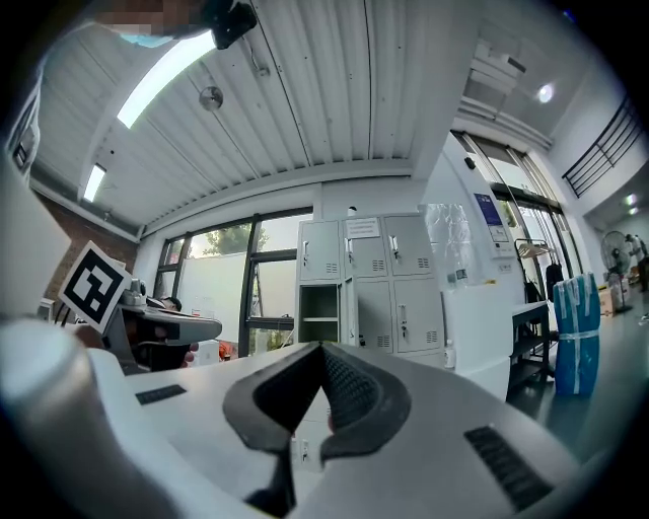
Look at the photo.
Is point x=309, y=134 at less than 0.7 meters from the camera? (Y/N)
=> N
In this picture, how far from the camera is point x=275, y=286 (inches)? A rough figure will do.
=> Somewhere near 75 inches.
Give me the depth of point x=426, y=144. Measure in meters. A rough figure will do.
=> 1.10 meters, roughly.
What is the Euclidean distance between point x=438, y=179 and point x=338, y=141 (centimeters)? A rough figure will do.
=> Estimated: 131 centimeters.
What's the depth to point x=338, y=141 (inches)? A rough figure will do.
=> Approximately 55 inches.
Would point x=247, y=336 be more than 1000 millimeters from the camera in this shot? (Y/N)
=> Y
